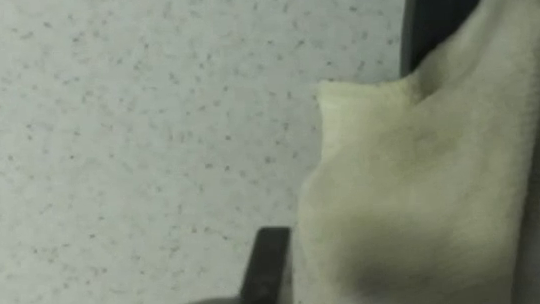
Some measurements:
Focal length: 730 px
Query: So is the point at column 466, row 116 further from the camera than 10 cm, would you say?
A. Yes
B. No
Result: A
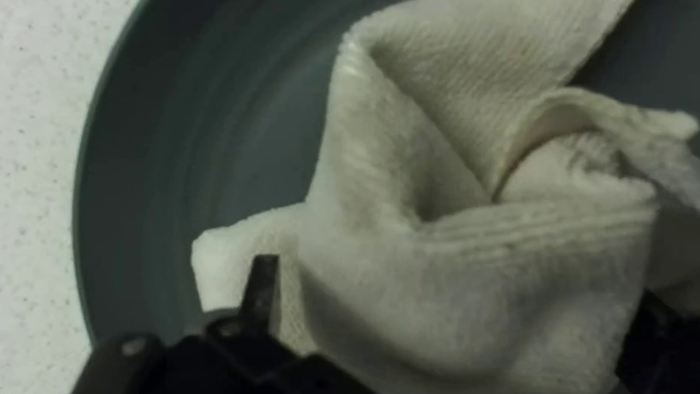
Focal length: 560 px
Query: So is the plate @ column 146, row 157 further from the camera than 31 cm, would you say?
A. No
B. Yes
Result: A
